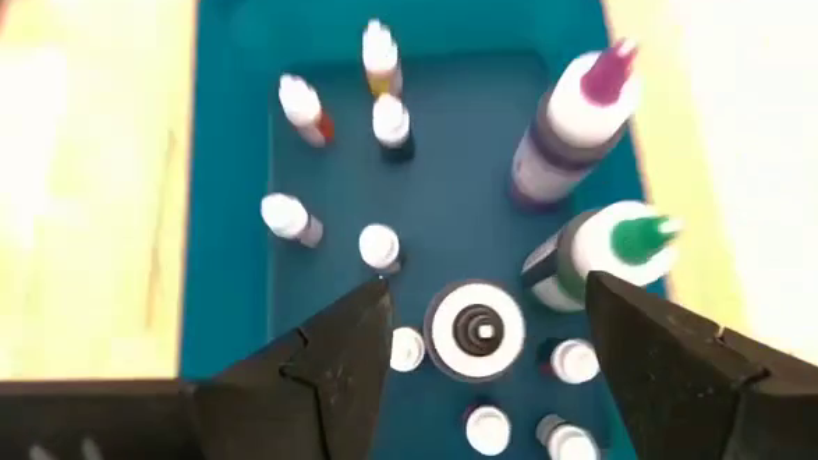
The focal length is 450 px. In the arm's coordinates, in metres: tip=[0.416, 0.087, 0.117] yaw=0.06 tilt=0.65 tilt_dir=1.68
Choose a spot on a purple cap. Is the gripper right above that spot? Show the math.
Purple cap: at (606, 78)
Going straight down, the gripper lands at: (485, 298)
Gap right in the image ≈ 0.040 m
Gap up in the image ≈ 0.068 m
Image right, in the arm's axes = (cos(yaw), sin(yaw)) = (cos(0.06), sin(0.06)) = (0.998, 0.060)
Image up, in the arm's axes = (-sin(yaw), cos(yaw)) = (-0.060, 0.998)
Move = gap right × image right + gap up × image up = 0.040 × (0.998, 0.060) + 0.068 × (-0.060, 0.998) = (0.036, 0.070) m
New position = tip + move = (0.416, 0.087) + (0.036, 0.070) = (0.452, 0.157) m
Length of the move = √(0.036² + 0.070²) = 0.079 m
Lined up (within 0.02 m)? 0.079 ≥ 0.02, so no
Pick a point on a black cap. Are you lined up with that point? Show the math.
Black cap: at (481, 333)
Going straight down, the gripper lands at: (485, 298)
Gap right in the image ≈ -0.001 m
Gap up in the image ≈ -0.010 m
Image right, in the arm's axes = (cos(yaw), sin(yaw)) = (cos(0.06), sin(0.06)) = (0.998, 0.060)
Image up, in the arm's axes = (-sin(yaw), cos(yaw)) = (-0.060, 0.998)
Move = gap right × image right + gap up × image up = -0.001 × (0.998, 0.060) + (-0.010) × (-0.060, 0.998) = (0.000, -0.010) m
New position = tip + move = (0.416, 0.087) + (0.000, -0.010) = (0.416, 0.077) m
Length of the move = √(0.000² + (-0.010)²) = 0.010 m
Lined up (within 0.02 m)? 0.010 < 0.02, so yes
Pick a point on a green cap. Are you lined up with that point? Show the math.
Green cap: at (640, 240)
Going straight down, the gripper lands at: (485, 298)
Gap right in the image ≈ 0.044 m
Gap up in the image ≈ 0.015 m
Image right, in the arm's axes = (cos(yaw), sin(yaw)) = (cos(0.06), sin(0.06)) = (0.998, 0.060)
Image up, in the arm's axes = (-sin(yaw), cos(yaw)) = (-0.060, 0.998)
Move = gap right × image right + gap up × image up = 0.044 × (0.998, 0.060) + 0.015 × (-0.060, 0.998) = (0.043, 0.018) m
New position = tip + move = (0.416, 0.087) + (0.043, 0.018) = (0.459, 0.105) m
Length of the move = √(0.043² + 0.018²) = 0.047 m
Lined up (within 0.02 m)? 0.047 ≥ 0.02, so no
